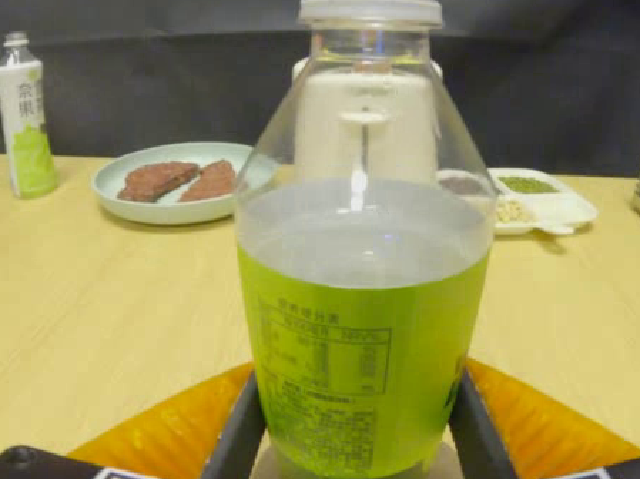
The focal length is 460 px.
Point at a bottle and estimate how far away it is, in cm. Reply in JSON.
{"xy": [367, 223], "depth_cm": 9.1}
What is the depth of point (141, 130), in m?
0.640
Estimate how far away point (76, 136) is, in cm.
63.0
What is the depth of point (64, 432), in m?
0.156
